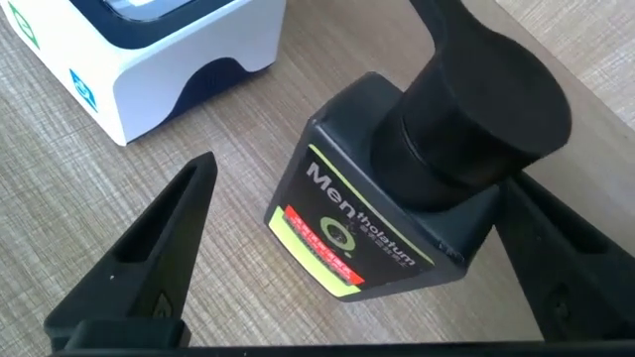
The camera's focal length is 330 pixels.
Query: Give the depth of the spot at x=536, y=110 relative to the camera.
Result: 2.5 in
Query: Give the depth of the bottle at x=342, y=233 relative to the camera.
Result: 4.5 in
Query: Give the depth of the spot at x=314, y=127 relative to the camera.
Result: 3.5 in
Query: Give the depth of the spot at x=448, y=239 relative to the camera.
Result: 3.5 in
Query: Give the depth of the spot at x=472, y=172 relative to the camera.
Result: 2.7 in
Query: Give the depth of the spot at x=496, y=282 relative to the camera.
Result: 7.8 in
